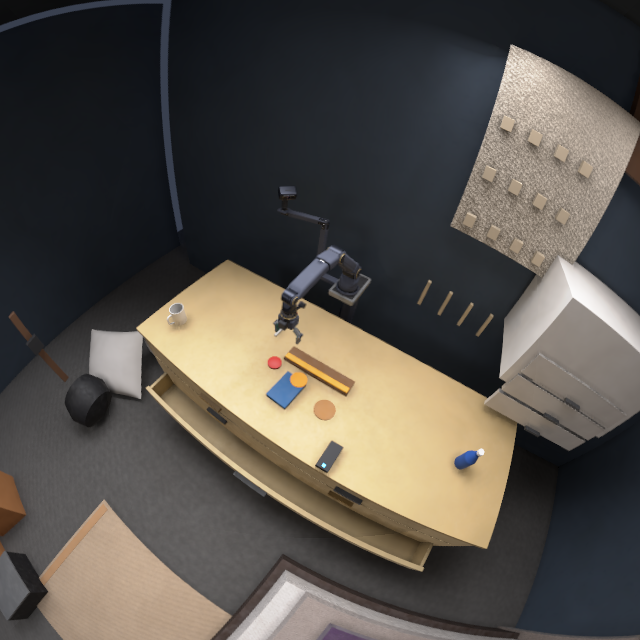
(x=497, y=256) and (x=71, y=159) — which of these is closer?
(x=497, y=256)

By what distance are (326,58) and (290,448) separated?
1939 mm

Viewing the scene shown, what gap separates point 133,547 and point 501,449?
2367 millimetres

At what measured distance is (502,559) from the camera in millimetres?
1262

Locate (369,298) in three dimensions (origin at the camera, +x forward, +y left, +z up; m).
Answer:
(1.949, -0.352, 0.153)

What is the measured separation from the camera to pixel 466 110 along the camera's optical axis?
0.894 metres

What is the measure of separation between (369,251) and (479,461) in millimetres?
1372

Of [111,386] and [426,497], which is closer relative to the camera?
[426,497]

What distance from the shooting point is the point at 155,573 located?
40.74 inches

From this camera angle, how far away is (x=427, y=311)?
68.52 inches

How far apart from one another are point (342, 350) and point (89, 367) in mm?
2155

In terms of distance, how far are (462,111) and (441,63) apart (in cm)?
26.0

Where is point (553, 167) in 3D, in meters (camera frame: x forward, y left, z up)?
(0.745, -0.981, 0.641)

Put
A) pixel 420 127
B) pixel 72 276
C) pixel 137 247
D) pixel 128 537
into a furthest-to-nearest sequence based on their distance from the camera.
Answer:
pixel 137 247, pixel 72 276, pixel 128 537, pixel 420 127

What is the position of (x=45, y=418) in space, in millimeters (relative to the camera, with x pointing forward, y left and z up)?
(1511, 2481, -890)

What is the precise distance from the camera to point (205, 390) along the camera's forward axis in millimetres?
1188

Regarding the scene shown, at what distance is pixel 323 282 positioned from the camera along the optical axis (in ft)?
6.874

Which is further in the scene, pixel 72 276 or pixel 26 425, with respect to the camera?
pixel 72 276

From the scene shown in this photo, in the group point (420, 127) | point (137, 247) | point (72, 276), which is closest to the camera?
point (420, 127)

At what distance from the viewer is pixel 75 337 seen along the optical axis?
2.124 meters

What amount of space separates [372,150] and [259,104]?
32.69 inches

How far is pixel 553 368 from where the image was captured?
0.902 meters

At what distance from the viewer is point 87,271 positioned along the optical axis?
7.201 ft
